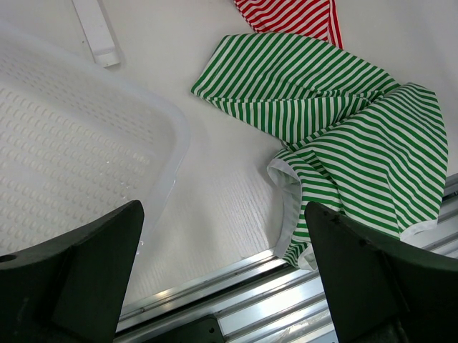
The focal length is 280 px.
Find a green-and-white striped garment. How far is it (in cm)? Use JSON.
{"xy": [363, 135], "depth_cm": 32.6}
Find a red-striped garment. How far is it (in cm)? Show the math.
Pixel: (310, 18)
Edges: (250, 24), (338, 24)
Size in pixels = 338 − 250 = 88 px
True size ≈ 12.8 cm
Distance from the camera = focal length × true size ÷ size in pixels = 280 × 12.8 ÷ 88 = 40.7 cm
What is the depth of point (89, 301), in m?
0.093
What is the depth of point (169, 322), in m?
0.328
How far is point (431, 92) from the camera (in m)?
0.369
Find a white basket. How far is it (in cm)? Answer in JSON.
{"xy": [91, 143], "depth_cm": 34.7}
